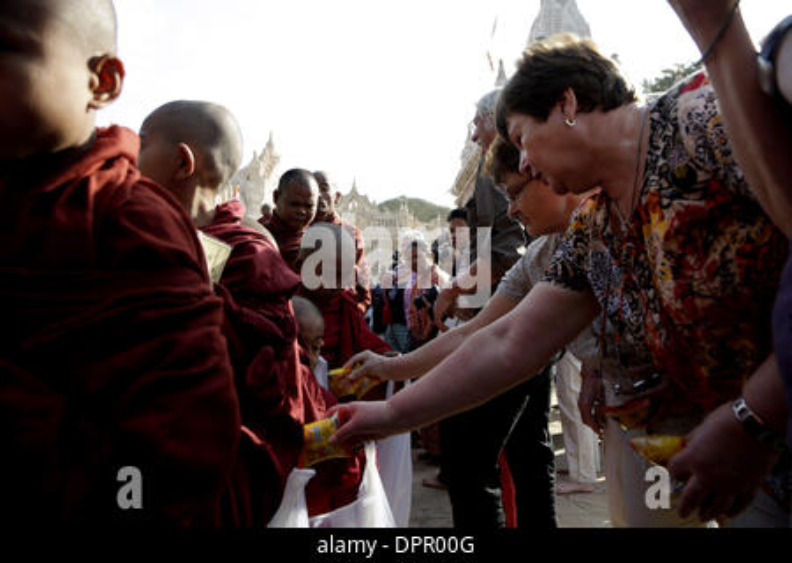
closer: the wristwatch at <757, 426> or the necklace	The wristwatch
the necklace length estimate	42.7 centimetres
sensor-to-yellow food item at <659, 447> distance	111.0 centimetres
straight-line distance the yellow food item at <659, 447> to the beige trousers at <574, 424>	214.3 centimetres
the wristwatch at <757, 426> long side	8.5 centimetres
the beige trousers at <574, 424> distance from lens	319.4 centimetres
